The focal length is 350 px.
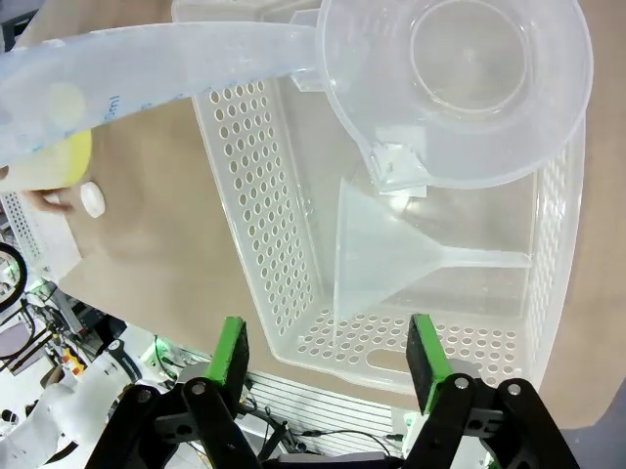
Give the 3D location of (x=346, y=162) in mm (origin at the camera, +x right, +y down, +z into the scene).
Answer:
(24, -59, 264)

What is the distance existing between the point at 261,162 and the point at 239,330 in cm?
15.5

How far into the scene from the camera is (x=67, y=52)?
0.073 meters

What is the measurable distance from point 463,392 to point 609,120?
202 mm

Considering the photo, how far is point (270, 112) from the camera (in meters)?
0.255

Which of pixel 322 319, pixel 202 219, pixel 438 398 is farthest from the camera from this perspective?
pixel 202 219

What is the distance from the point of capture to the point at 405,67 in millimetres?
211

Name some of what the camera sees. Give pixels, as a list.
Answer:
- clear funnel (391, 253)
- round clear beaker (461, 88)

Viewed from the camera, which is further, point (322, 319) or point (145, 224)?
point (145, 224)

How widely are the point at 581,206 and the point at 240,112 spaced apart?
0.812 feet

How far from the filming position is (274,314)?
0.929 feet

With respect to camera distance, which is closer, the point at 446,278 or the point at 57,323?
the point at 446,278

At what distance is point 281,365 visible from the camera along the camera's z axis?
0.440 meters

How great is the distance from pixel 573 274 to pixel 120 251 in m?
0.574

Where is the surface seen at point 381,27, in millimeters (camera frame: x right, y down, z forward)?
(44, -141, 203)

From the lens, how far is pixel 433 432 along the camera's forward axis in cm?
7.8

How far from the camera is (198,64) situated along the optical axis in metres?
0.121

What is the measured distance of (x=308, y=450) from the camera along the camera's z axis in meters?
0.829
